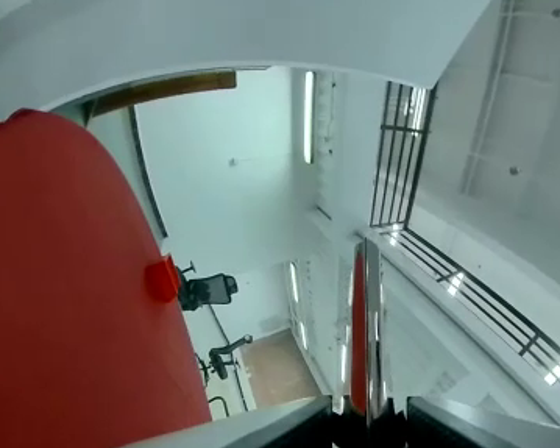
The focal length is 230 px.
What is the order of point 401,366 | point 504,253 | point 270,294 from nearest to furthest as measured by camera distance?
point 401,366
point 504,253
point 270,294

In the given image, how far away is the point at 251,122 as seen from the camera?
356.9cm

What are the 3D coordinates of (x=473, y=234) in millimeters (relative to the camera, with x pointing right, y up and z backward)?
(3635, -9, -3558)

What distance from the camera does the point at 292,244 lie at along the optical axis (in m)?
4.573

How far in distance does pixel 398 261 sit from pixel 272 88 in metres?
2.950

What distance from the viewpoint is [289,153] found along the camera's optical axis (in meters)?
3.887

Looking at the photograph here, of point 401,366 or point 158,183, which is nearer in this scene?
point 401,366

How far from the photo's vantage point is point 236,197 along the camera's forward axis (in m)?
3.971

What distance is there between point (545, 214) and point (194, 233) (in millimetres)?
6109

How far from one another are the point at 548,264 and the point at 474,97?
384.6 centimetres

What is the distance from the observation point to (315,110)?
361.0cm

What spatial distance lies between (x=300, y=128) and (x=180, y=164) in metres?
1.794

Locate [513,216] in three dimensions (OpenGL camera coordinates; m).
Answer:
(4.346, 0.468, -3.147)

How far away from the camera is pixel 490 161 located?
3667 millimetres

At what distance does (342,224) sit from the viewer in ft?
10.355

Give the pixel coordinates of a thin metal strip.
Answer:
(362, 333)

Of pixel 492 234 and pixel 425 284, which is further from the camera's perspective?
pixel 492 234

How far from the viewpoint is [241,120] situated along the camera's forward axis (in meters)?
3.531
